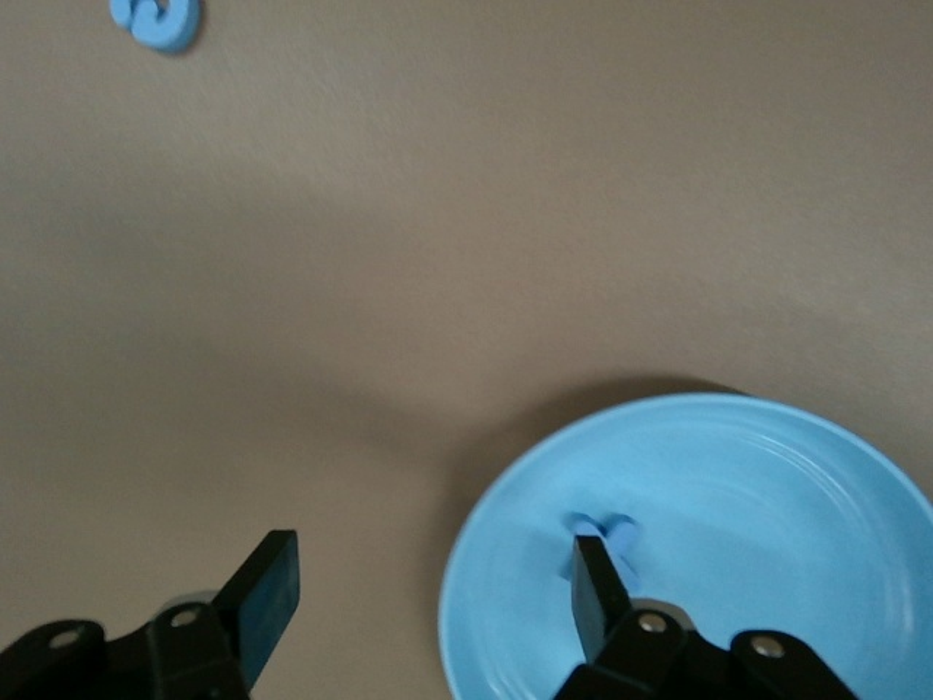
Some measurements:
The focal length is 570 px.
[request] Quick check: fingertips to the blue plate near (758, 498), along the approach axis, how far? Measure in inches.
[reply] 2.5 in
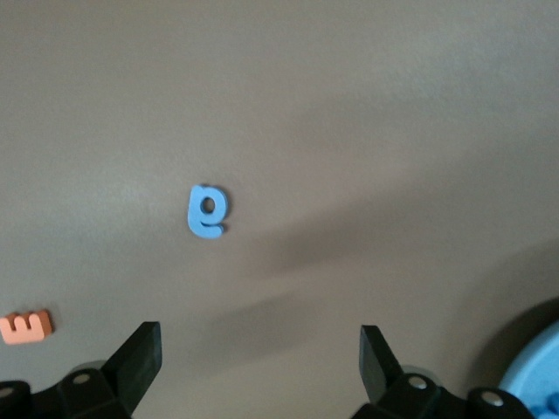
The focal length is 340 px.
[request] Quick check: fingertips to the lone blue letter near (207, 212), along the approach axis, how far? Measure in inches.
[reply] 2.5 in
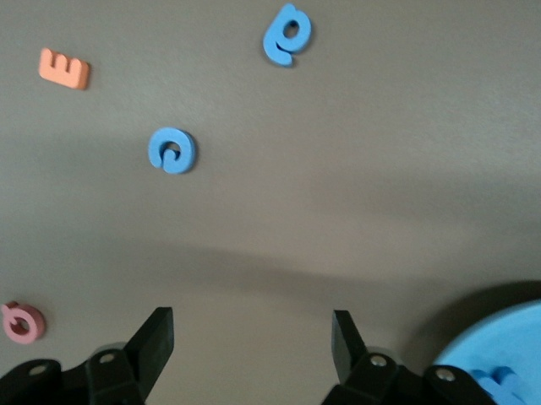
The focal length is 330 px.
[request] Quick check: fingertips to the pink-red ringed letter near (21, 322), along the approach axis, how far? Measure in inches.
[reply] 4.4 in
